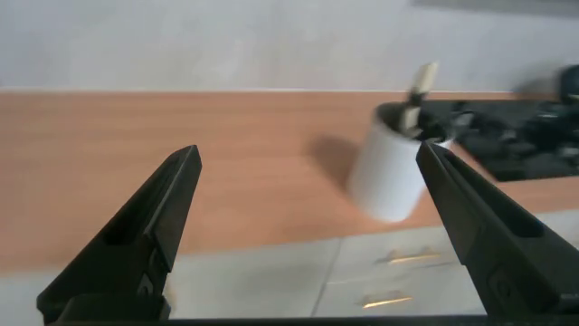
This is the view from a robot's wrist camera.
Prompt: Does the spot at (x=207, y=55) sit beyond the 36 cm mark from the camera? Answer yes or no.
Response: yes

Prompt: From the viewpoint of this shot, is the holder at (x=389, y=172) under 90 cm away? Answer yes or no.
Response: yes

Prompt: From this vantage point, how far off is the spot at (x=316, y=269)? (Unit: cm)
Response: Depth: 68.2 cm.

Prompt: What's the z-distance of the spot at (x=139, y=56) from the camera? (Unit: cm)
Response: Roughly 85.4 cm from the viewpoint.

